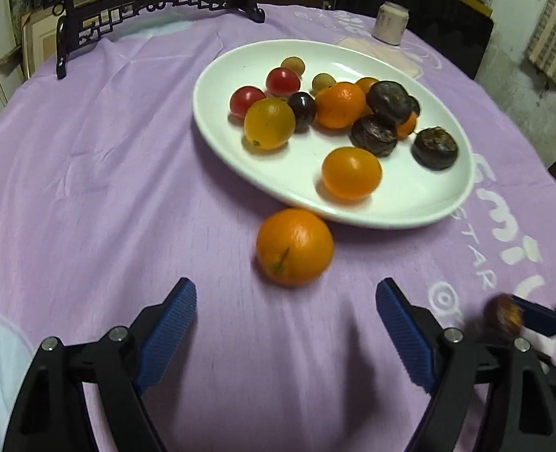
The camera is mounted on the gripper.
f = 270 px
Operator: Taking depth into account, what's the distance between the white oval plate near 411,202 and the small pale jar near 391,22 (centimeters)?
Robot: 45.2 cm.
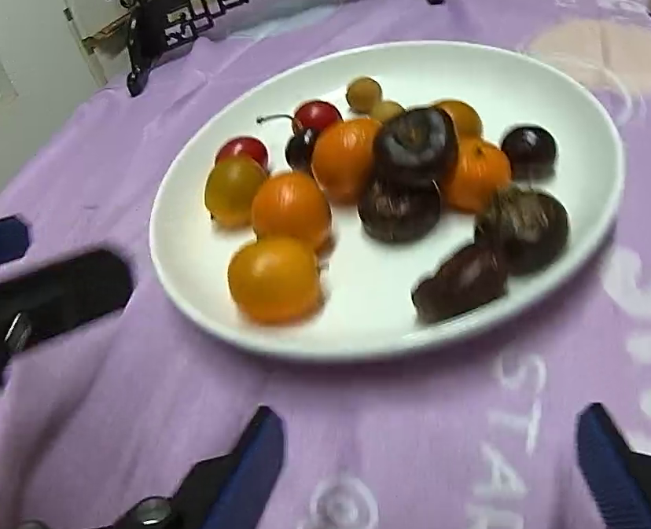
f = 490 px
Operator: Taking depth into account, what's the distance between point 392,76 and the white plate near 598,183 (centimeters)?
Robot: 18.3 cm.
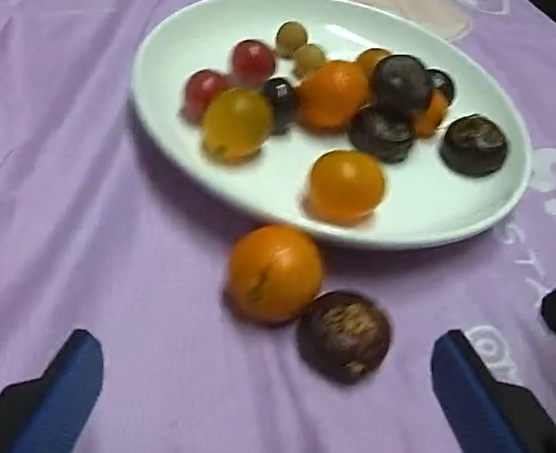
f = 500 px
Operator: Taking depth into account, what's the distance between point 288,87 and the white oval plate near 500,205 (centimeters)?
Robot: 13.8 cm.
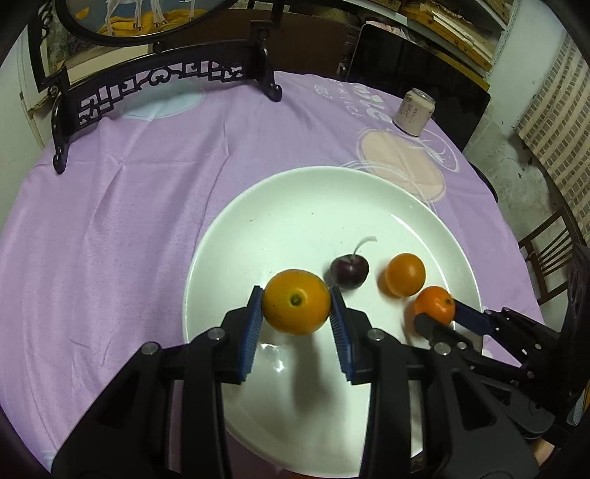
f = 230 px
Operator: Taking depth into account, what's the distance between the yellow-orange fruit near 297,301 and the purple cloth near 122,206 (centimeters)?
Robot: 19.4 cm.
